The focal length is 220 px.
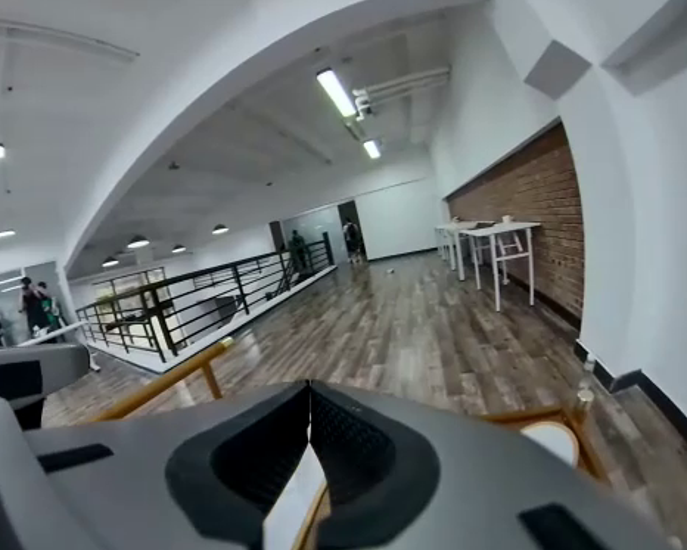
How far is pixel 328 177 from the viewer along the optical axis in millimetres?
5488

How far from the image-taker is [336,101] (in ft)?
8.56

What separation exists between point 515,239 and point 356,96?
260.5cm

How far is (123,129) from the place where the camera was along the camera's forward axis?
1360 millimetres

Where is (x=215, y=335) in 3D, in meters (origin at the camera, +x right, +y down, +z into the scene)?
(-1.760, 0.856, 2.743)

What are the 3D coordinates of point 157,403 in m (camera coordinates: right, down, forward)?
(-1.576, 1.134, 1.369)

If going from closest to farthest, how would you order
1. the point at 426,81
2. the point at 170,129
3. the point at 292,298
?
the point at 170,129, the point at 426,81, the point at 292,298

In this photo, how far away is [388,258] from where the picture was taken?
5769 millimetres

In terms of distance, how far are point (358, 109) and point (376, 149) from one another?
6.759ft

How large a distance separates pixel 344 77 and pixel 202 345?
4.12 meters

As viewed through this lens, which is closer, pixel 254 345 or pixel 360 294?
pixel 254 345

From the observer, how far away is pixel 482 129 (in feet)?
6.75

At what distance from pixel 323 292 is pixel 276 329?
1655mm

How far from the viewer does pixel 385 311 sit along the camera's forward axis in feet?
8.80

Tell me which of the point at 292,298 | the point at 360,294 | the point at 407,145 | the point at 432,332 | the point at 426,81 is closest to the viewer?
the point at 432,332

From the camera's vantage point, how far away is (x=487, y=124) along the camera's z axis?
1.91 meters

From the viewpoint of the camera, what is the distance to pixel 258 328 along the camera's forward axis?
2956mm

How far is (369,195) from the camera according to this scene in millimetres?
5497

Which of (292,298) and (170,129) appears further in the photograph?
(292,298)

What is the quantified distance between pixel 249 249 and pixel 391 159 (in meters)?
4.09

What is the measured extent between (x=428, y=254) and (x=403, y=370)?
4.80 meters

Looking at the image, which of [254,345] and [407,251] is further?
[407,251]

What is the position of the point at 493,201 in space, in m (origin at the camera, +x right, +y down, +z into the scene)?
(2.021, -0.970, 2.695)
